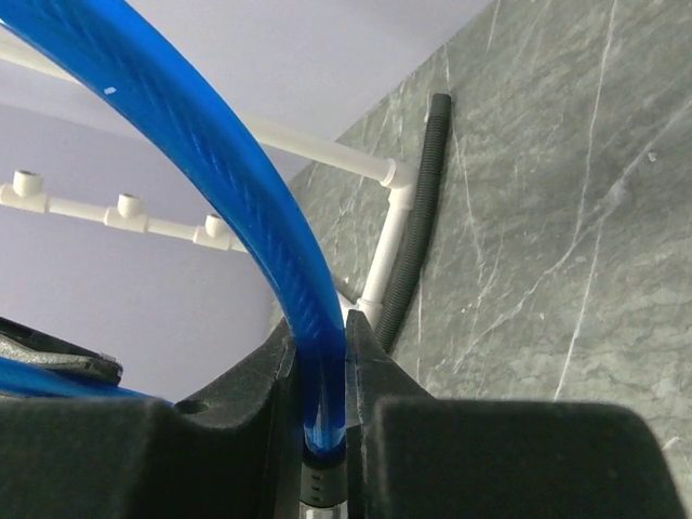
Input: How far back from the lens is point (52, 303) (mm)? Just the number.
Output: 802
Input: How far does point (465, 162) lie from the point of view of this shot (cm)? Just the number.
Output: 50.4
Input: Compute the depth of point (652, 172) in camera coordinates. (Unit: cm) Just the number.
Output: 32.1
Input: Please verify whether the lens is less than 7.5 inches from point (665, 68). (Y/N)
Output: N
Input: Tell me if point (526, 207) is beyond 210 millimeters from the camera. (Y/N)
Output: Y
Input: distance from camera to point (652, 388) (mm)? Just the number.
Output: 294
